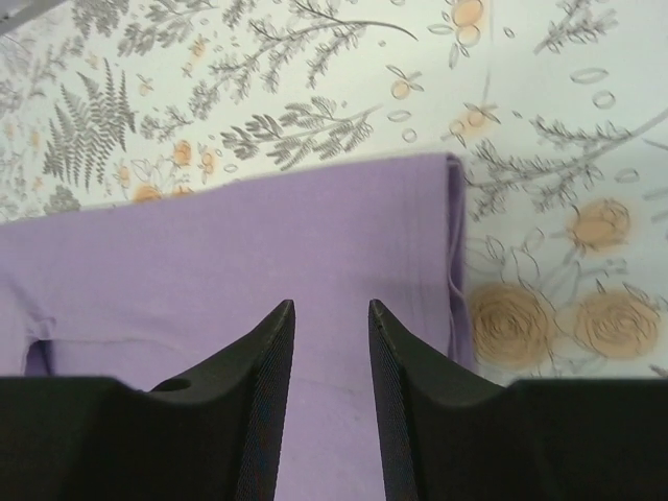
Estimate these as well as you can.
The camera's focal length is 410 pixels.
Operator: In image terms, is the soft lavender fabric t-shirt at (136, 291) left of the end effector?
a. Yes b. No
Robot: a. Yes
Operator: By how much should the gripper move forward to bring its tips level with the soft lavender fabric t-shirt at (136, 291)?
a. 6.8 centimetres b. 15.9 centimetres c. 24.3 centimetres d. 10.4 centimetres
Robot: d. 10.4 centimetres
